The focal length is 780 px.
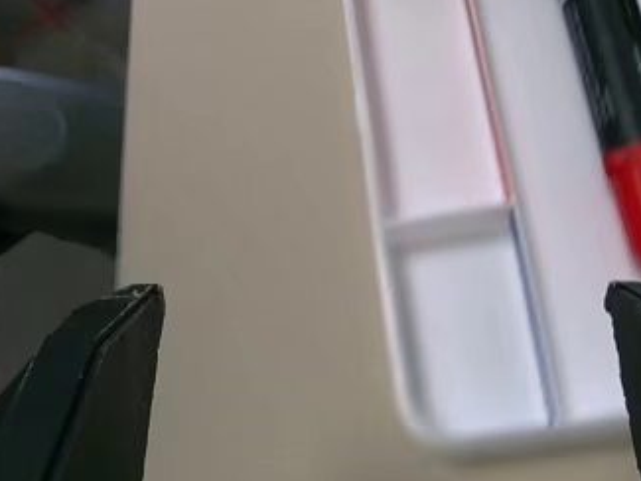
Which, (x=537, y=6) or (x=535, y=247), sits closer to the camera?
(x=535, y=247)

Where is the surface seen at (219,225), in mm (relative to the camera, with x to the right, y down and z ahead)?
(-31, -4, 237)

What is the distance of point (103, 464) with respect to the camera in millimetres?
94

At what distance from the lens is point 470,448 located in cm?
19.7

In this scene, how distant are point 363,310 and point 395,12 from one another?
3.96 inches

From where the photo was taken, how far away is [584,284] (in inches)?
8.08

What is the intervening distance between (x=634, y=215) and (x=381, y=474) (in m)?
0.09

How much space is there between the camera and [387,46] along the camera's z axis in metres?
0.25

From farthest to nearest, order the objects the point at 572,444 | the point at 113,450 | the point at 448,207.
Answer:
the point at 448,207 > the point at 572,444 > the point at 113,450

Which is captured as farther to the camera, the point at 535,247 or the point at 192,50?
the point at 192,50

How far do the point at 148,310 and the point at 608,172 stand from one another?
144 millimetres

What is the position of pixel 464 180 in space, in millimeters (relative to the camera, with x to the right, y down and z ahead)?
(41, -17, 225)

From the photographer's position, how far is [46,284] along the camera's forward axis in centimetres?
111.5

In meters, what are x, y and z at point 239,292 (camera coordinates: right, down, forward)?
(-0.024, 0.015, 0.227)

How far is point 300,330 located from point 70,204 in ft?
0.84

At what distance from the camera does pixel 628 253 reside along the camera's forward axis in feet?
0.68

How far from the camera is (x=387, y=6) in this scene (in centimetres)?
25.6

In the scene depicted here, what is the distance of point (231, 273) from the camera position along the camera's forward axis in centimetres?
23.0

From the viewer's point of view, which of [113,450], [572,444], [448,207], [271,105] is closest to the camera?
[113,450]

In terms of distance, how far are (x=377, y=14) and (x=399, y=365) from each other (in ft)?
0.39

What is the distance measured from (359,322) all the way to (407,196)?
4.0cm

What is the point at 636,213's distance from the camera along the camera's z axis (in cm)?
20.2

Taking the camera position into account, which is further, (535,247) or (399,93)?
(399,93)
